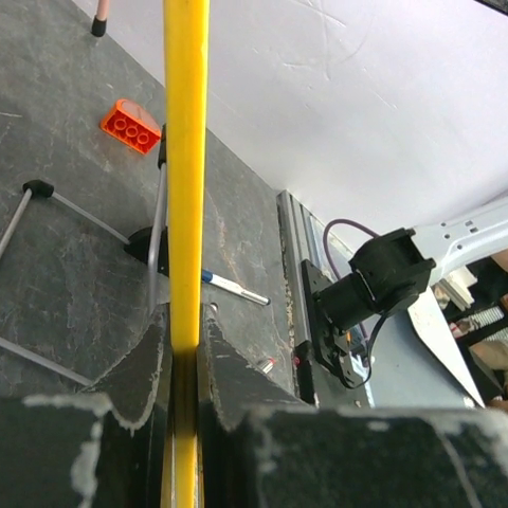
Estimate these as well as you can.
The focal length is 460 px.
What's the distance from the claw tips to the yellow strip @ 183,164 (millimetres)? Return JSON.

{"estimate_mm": 79}

